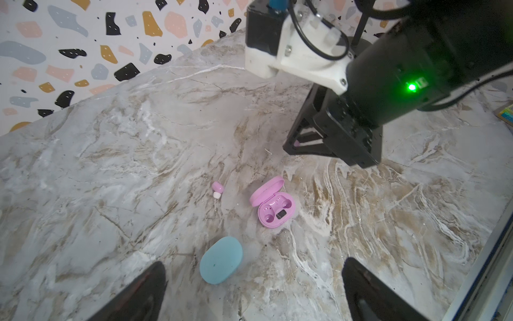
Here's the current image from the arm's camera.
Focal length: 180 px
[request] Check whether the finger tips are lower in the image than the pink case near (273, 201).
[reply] yes
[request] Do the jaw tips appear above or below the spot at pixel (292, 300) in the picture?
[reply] above
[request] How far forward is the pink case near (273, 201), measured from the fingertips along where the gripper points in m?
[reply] approx. 0.156 metres
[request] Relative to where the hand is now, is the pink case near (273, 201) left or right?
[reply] right
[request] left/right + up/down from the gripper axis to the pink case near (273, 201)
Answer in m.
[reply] 0.033 metres right and 0.072 metres down
